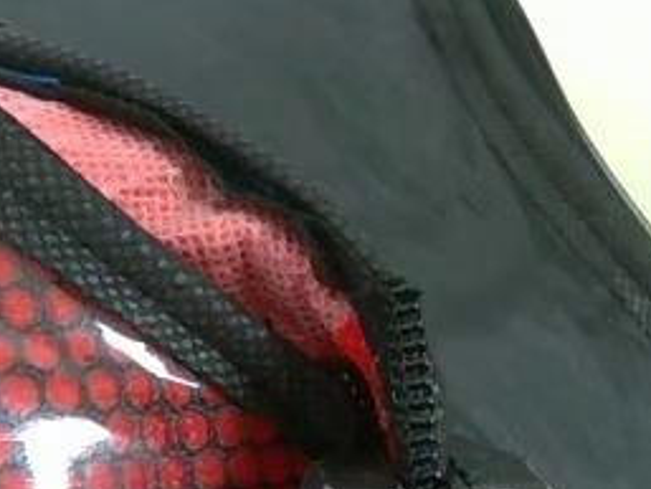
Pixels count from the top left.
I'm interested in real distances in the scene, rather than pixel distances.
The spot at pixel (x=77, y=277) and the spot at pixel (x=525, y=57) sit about 14.4 centimetres from each other.
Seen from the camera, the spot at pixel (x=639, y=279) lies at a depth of 17.8 centimetres.
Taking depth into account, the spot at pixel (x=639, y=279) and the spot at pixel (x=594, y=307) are 1.2 centimetres apart.
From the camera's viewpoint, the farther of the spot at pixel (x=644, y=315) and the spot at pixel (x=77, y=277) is the spot at pixel (x=644, y=315).
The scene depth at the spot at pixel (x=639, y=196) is 21.1 centimetres.
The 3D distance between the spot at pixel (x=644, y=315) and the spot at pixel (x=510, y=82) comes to 6.6 centimetres.
